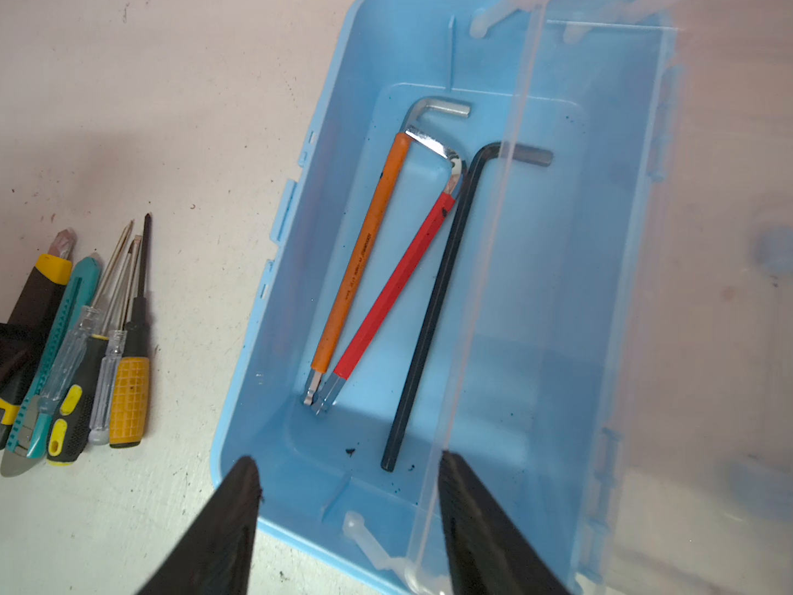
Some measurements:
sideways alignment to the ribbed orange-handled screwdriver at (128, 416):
Left 143 mm
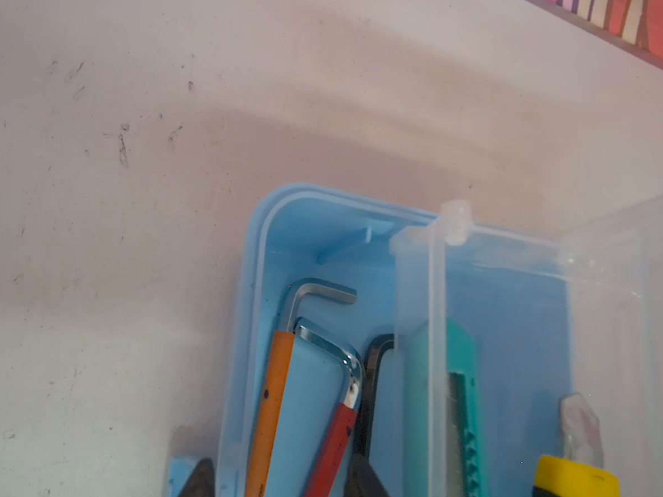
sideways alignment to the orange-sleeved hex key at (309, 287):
Right 20 mm
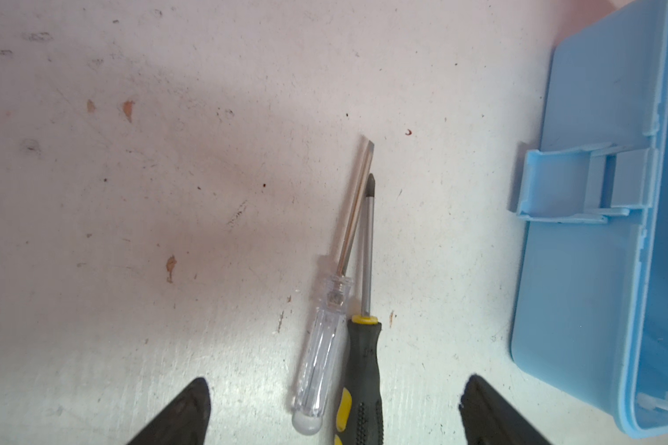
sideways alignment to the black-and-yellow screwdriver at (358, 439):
Right 14 mm
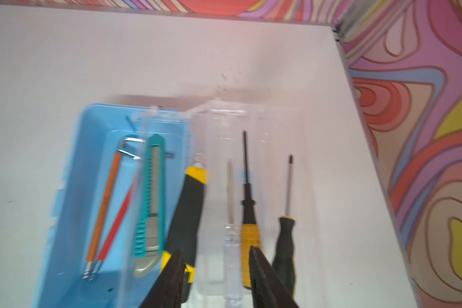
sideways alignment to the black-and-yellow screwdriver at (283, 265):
Right 72 mm
